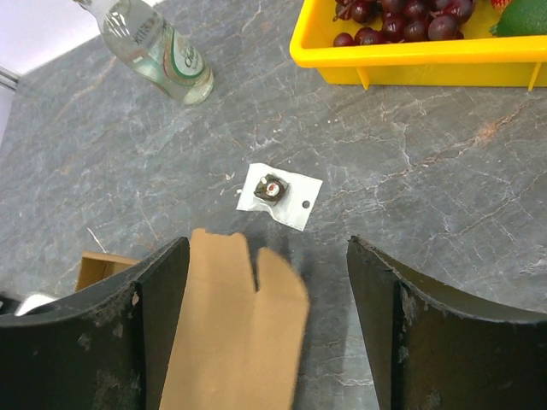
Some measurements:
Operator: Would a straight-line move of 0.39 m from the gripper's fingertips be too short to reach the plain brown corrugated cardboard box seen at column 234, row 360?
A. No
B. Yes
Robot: A
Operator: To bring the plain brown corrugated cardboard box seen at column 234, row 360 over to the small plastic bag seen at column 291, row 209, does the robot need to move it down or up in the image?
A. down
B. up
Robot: B
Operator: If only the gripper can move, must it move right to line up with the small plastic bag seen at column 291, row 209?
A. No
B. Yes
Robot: B
